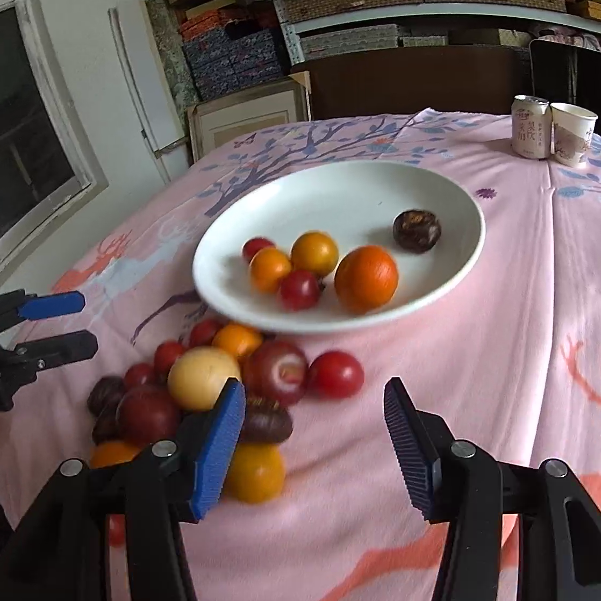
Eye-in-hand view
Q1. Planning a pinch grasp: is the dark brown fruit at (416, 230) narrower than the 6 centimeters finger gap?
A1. yes

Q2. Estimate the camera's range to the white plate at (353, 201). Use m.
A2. Somewhere near 0.350 meters.

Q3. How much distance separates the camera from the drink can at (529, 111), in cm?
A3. Roughly 33.1 centimeters from the viewpoint.

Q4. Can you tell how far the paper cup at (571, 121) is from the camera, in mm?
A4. About 293 millimeters from the camera.

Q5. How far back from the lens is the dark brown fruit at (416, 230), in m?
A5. That's 0.258 meters.

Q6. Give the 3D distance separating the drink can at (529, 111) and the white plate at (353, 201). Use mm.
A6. 298 millimeters

